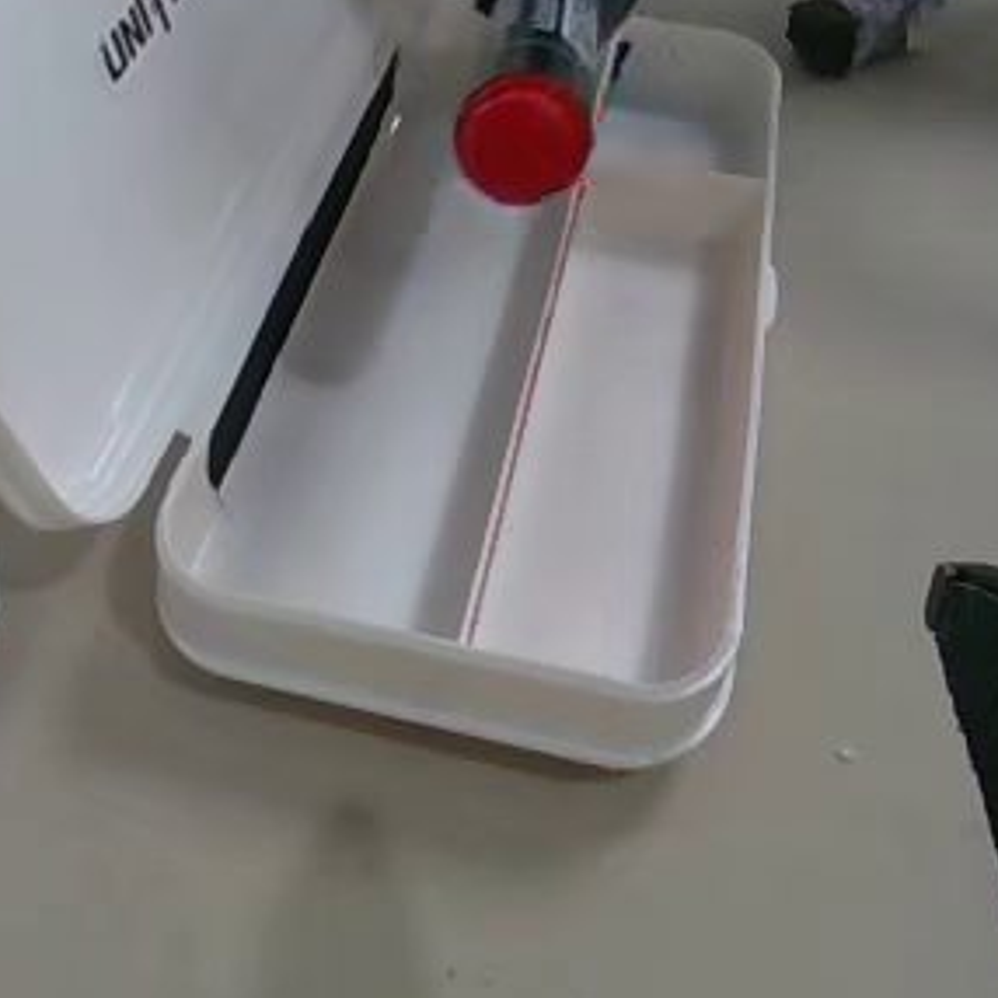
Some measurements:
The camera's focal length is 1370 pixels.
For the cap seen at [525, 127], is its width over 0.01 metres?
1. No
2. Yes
2.

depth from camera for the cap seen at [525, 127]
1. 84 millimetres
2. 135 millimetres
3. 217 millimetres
3.

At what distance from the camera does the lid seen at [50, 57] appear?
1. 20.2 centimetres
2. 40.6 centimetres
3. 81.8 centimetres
1.

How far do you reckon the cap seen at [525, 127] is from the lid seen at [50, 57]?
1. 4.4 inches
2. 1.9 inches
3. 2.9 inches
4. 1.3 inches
3.

